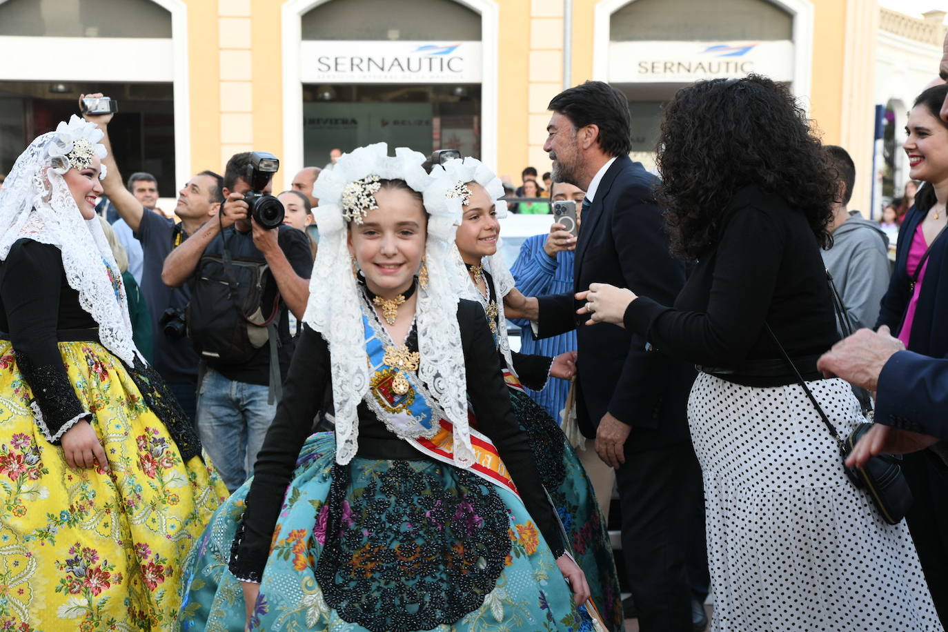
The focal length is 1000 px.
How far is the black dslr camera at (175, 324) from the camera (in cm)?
511.3
